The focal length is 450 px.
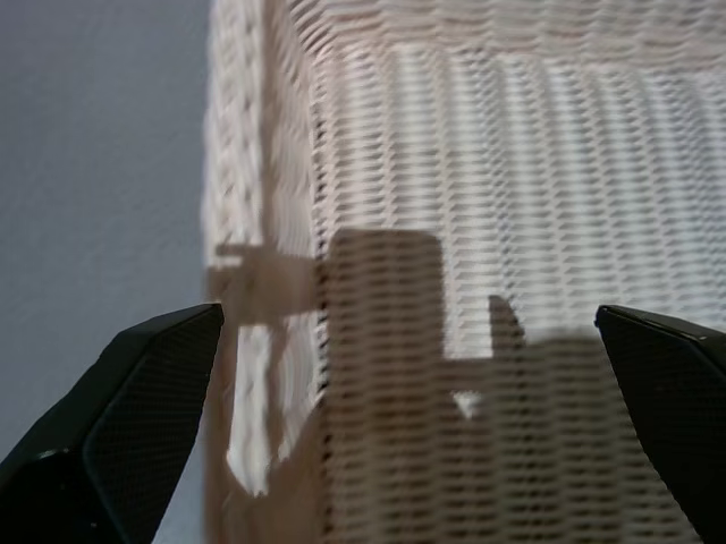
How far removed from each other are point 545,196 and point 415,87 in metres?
0.077

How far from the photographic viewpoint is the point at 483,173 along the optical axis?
201mm

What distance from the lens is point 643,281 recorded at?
0.203 metres

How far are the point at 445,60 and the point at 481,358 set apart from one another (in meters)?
0.135

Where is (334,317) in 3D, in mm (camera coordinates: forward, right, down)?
(185, -11, 17)

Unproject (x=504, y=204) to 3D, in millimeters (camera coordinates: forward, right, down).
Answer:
(200, 65, -32)

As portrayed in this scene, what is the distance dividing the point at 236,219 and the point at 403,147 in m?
0.095

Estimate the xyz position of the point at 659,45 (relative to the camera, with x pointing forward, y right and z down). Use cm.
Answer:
(20.4, 13.9, -10.7)

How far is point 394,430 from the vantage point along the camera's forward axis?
0.596 feet

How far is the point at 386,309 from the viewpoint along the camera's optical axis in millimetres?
189

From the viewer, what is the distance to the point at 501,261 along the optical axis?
197mm

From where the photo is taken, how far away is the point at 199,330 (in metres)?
0.095

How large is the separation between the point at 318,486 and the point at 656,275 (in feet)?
0.581

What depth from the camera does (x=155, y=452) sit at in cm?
7.6

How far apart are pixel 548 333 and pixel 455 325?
4.2 centimetres

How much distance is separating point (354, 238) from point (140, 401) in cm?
12.8

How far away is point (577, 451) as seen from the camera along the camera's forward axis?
0.185 metres

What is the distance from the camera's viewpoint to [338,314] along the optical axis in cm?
18.6
